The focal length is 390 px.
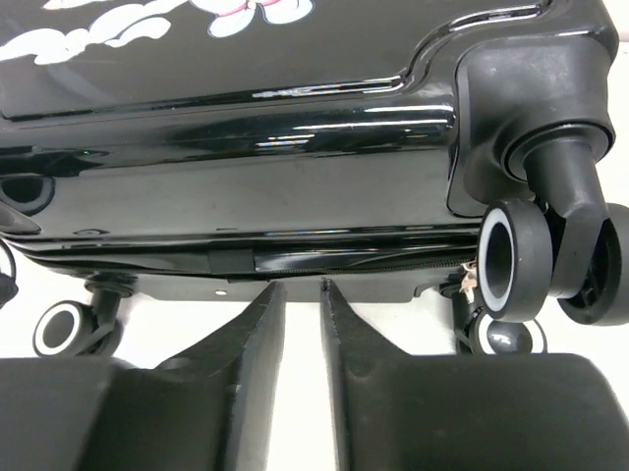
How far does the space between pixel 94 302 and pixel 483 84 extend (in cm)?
36.3

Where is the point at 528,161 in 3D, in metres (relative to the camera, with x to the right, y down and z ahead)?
(0.091, -0.031, 0.167)

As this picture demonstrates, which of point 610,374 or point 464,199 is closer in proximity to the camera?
point 464,199

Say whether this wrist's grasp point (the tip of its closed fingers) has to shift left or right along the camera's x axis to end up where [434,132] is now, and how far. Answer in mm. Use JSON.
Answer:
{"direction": "right", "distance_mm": 54}

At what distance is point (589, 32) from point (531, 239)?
0.096 m

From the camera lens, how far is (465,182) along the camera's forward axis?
0.602 feet

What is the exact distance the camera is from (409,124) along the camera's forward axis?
6.41 inches

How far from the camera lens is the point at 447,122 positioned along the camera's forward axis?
0.161m

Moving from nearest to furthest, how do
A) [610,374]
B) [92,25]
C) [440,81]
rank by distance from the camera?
[440,81]
[92,25]
[610,374]

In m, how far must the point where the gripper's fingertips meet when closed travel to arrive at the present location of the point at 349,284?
0.168

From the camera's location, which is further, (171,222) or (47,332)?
(47,332)

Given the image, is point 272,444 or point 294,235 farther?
point 294,235

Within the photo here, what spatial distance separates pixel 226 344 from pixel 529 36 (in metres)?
0.171

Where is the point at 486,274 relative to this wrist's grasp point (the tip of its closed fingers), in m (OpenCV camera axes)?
(0.078, -0.001, 0.018)

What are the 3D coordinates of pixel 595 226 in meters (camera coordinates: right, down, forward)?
(0.104, -0.002, 0.145)

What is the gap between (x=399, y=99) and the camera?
0.163 meters

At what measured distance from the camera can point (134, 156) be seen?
0.185m

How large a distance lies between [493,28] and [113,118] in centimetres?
17.8

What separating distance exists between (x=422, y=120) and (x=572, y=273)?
86 mm

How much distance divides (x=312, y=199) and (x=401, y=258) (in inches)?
2.88

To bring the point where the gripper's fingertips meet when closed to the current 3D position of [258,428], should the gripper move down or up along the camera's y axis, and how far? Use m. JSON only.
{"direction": "down", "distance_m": 0.020}

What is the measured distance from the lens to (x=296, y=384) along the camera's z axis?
1.114 feet

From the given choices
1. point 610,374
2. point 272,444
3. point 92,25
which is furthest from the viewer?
point 610,374

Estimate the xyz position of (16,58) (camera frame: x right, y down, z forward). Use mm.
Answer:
(-172, -98, 217)

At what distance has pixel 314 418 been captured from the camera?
12.74 inches

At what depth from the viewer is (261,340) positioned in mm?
89

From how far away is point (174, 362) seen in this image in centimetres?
7.4
